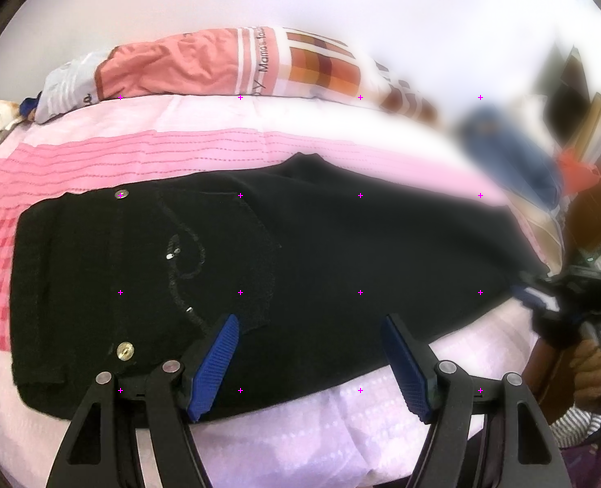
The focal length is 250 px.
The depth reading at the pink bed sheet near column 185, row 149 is 26.2 centimetres.
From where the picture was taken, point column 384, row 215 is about 25.3 centimetres away.
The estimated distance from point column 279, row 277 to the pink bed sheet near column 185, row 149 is 20.2 centimetres.
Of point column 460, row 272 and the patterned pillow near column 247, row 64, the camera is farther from the patterned pillow near column 247, row 64.
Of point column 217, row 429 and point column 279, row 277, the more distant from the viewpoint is point column 279, row 277.
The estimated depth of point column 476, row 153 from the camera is 70.3 centimetres.
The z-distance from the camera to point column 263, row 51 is 35.9 centimetres.
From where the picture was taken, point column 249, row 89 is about 39.7 centimetres away.
